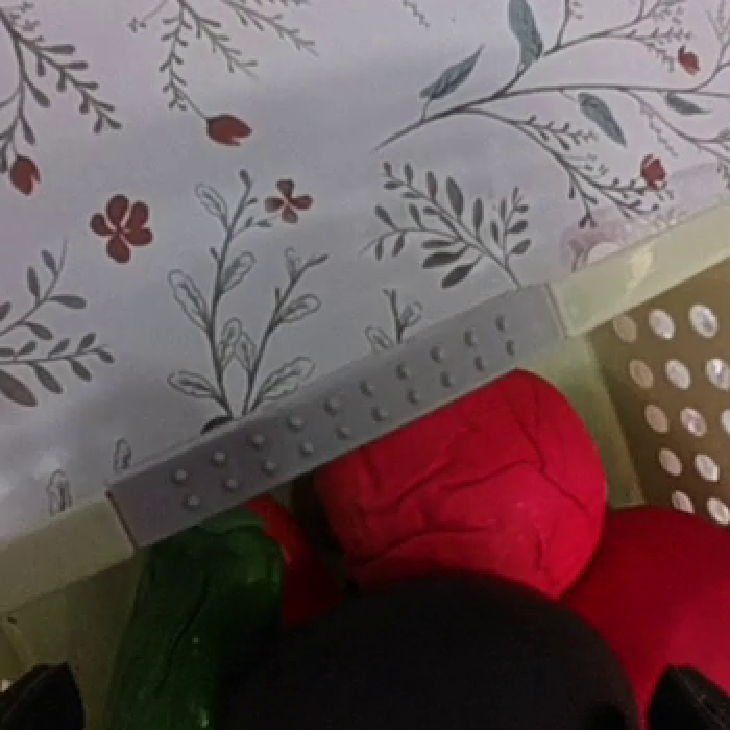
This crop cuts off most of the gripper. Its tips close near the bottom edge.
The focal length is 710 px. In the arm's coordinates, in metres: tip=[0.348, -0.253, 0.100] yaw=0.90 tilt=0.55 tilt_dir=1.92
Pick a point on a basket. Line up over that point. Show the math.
Basket: at (674, 341)
Spot straight below the gripper: (362, 711)
Error right in the picture ~ 0.105 m
Error up in the picture ~ 0.055 m
Picture right, in the arm's axes = (cos(yaw), sin(yaw)) = (cos(0.90), sin(0.90)) = (0.622, 0.783)
Picture up, in the arm's axes = (-sin(yaw), cos(yaw)) = (-0.783, 0.622)
Move = error right * picture right + error up * picture up = 0.105 * (0.622, 0.783) + 0.055 * (-0.783, 0.622) = (0.022, 0.116) m
Target = tip + move = (0.348, -0.253) + (0.022, 0.116) = (0.370, -0.137) m
Distance to move = sqrt(0.022**2 + 0.116**2) = 0.118 m
Lined up already (within 0.02 m)? 0.118 >= 0.02, so no
